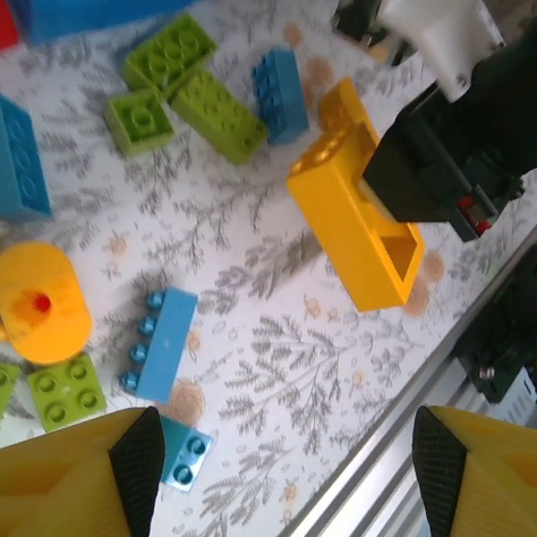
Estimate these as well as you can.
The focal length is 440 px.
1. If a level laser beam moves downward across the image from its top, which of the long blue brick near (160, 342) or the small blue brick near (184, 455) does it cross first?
the long blue brick
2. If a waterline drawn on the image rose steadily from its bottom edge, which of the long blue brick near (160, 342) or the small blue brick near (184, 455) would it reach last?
the long blue brick
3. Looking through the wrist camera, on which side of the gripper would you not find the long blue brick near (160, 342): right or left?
right
